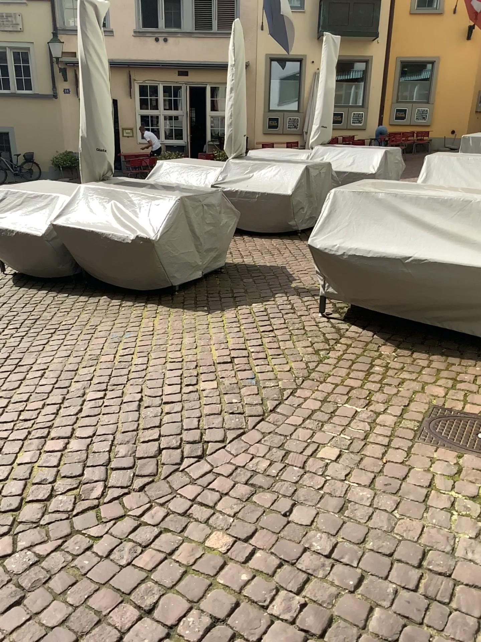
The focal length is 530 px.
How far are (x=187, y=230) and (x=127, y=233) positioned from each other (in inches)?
21.7

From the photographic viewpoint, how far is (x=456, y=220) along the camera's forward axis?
337 centimetres

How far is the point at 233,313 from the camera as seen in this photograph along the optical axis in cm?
424

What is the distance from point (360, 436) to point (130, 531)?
1.15 m

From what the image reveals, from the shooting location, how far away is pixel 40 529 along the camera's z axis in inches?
82.6

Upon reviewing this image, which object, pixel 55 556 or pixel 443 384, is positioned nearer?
pixel 55 556

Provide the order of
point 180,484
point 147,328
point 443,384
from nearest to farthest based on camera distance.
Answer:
point 180,484, point 443,384, point 147,328

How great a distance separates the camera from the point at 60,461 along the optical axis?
2.50 m

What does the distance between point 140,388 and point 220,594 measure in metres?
1.55

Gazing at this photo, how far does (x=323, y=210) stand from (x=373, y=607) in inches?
105

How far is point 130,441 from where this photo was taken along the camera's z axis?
8.62 ft

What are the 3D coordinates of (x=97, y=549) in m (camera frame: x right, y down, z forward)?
(-0.53, 0.87, 1.98)

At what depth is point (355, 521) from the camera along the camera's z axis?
6.64ft

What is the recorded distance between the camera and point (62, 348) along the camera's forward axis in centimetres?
381

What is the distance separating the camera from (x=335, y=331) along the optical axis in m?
3.78

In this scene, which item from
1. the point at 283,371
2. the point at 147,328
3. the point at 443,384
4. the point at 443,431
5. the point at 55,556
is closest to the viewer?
the point at 55,556

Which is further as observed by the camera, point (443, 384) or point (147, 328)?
point (147, 328)

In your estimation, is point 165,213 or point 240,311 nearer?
point 240,311

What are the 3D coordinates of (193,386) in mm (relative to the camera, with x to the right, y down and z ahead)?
(-273, 423, 3125)

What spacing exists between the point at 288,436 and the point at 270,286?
2.40 metres

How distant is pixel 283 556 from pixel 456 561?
1.92ft

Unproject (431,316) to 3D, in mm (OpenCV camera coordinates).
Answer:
(1251, 13, 3488)

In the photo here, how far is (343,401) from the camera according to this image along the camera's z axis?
2877 mm
